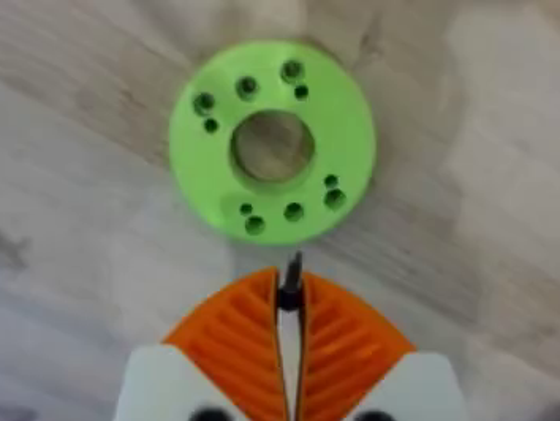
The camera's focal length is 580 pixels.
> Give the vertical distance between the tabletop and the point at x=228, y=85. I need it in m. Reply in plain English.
It's 0.021 m up.
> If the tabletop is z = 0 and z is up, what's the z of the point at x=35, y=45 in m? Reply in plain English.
Its height is 0.000 m.
